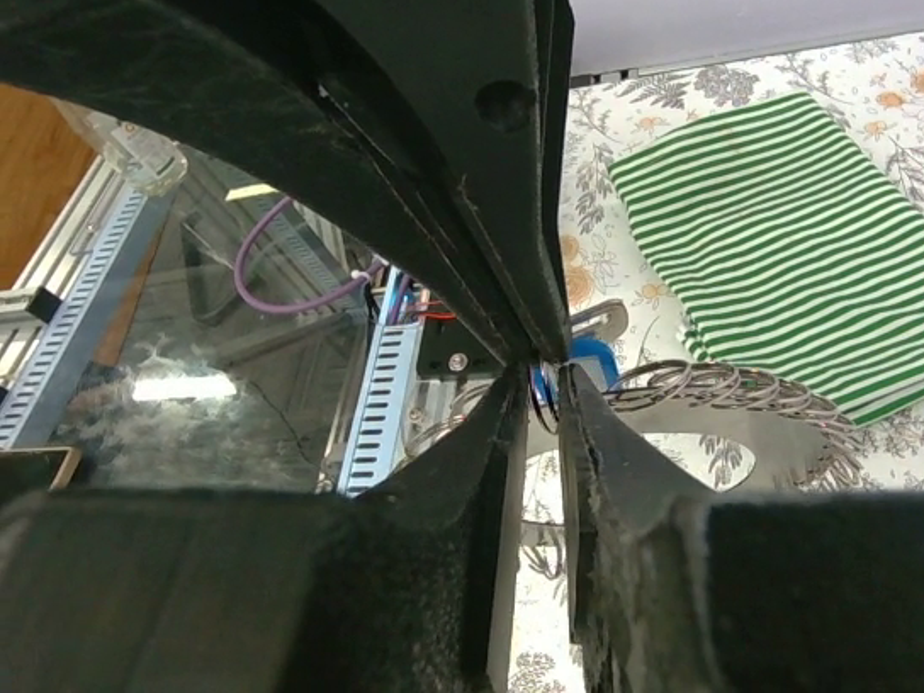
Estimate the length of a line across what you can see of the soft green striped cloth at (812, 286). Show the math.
Actual size ≈ 27.3 cm
Edge pixels: (666, 138), (920, 396)
Size in pixels = sqrt((920 - 666)^2 + (396 - 138)^2) = 362 px
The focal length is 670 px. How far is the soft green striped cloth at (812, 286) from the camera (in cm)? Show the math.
Depth = focal length * actual size / size in pixels = 670 * 27.3 / 362 = 50.5 cm
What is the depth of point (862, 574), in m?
0.032
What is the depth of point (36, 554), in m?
0.032
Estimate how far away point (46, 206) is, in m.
1.806
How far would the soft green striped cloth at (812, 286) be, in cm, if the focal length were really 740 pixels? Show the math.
Depth = focal length * actual size / size in pixels = 740 * 27.3 / 362 = 55.8 cm
